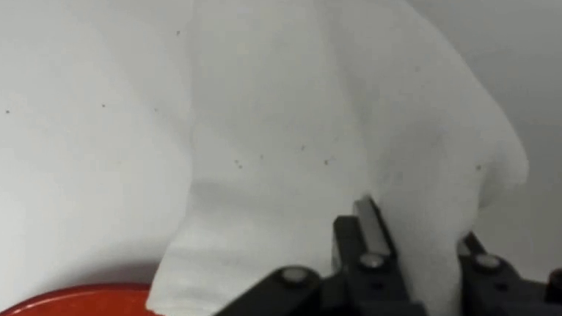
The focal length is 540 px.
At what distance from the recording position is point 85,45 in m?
0.25

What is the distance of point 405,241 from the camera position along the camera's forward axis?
0.14 meters

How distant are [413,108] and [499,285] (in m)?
0.06

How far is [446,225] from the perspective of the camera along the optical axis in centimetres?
13.7

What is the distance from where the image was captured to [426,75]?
0.16 metres

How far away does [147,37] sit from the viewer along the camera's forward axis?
24.8 centimetres

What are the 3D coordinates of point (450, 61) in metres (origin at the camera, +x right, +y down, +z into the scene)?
(0.050, -0.028, 0.158)

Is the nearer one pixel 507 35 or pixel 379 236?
pixel 379 236

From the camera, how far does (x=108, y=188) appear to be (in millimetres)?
267

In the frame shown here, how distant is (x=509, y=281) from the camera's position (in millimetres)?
121

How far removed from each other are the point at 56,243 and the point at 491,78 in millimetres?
225

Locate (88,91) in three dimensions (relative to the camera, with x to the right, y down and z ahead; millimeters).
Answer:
(-91, -31, 258)

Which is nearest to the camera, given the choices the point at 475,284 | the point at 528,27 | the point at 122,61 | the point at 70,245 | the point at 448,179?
the point at 475,284

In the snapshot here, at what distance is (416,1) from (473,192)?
116 mm

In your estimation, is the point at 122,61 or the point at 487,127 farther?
the point at 122,61

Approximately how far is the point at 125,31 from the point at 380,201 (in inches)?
6.09

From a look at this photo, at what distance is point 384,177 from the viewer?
0.15 metres

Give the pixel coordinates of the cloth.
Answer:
(296,75)
